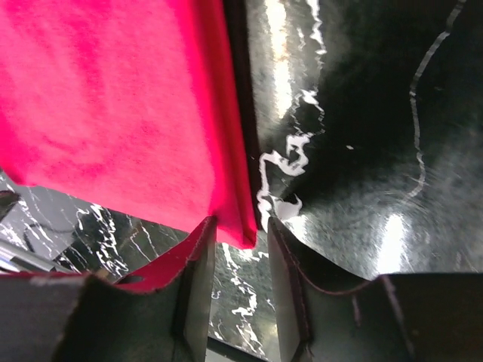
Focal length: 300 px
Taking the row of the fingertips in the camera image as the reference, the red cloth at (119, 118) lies above it.
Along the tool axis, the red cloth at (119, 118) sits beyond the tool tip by 3.6 centimeters.
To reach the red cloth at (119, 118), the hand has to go left.
